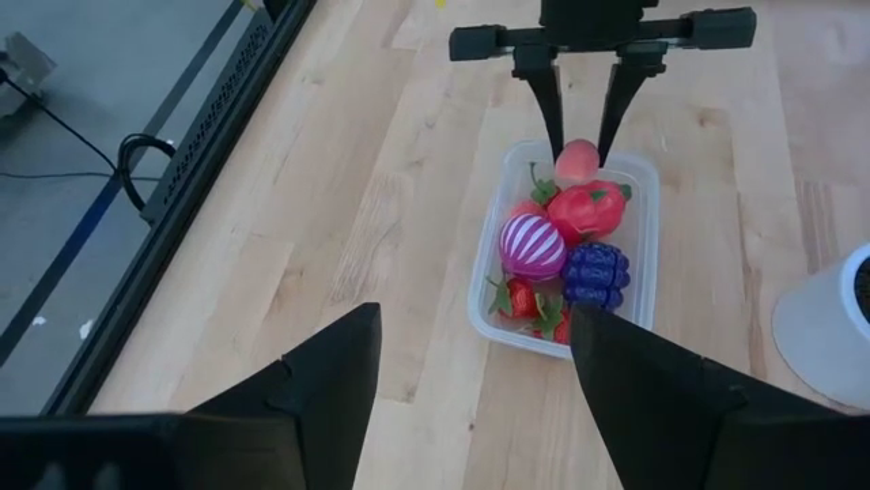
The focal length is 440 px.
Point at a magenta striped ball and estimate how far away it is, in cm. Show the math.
Position in the image: (533, 251)
Edges: (499, 247), (564, 247)
Size in pixels = 564 - 499 = 65 px
True size: about 4.8 cm
Depth = focal length * true size / size in pixels = 440 * 4.8 / 65 = 32.5 cm
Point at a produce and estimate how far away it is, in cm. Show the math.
Position in the image: (587, 208)
Edges: (552, 223), (627, 200)
Size in pixels = sqrt((627 - 552)^2 + (223 - 200)^2) = 78 px
True size: about 6.1 cm
Depth = focal length * true size / size in pixels = 440 * 6.1 / 78 = 34.4 cm
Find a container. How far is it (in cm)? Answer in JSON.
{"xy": [630, 170], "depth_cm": 35.2}
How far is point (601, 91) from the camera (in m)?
0.455
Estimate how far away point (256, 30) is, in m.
0.565
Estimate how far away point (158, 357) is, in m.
0.364
